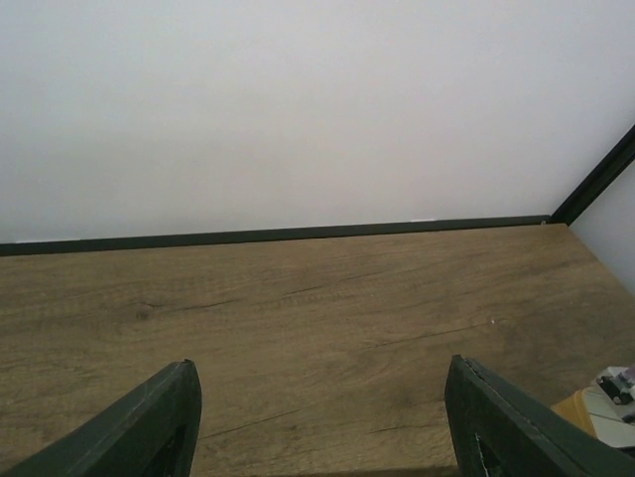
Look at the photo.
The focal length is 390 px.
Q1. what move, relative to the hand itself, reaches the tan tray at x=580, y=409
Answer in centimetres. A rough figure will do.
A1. right: 26 cm, down: 25 cm, forward: 21 cm

